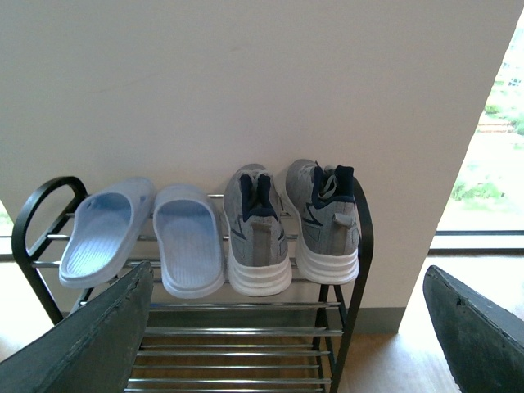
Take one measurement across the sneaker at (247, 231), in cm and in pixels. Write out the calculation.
Physical span: about 7.1 cm
Opposite edges: (229, 234), (281, 226)
Span in pixels = sqrt((281 - 229)^2 + (234 - 226)^2) = 53 px
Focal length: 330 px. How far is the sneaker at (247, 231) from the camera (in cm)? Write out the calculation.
Distance from the camera = focal length * physical span / span in pixels = 330 * 7.1 / 53 = 44.2 cm
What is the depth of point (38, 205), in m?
0.476
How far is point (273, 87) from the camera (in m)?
0.540
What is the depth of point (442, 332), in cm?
8.9
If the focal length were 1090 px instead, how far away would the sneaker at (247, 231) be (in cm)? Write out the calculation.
Distance from the camera = focal length * physical span / span in pixels = 1090 * 7.1 / 53 = 146.0 cm
